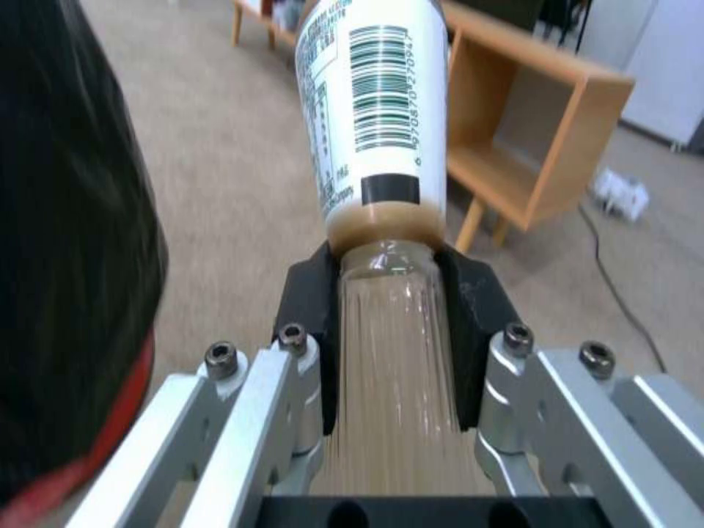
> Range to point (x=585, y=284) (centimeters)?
about 95.1 cm
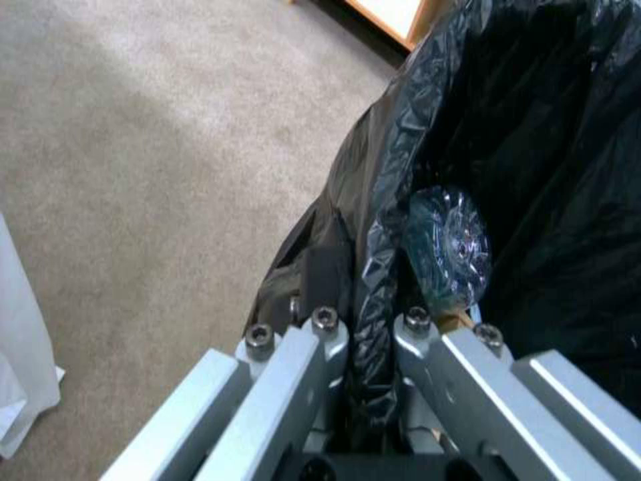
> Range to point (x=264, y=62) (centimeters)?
about 110.7 cm
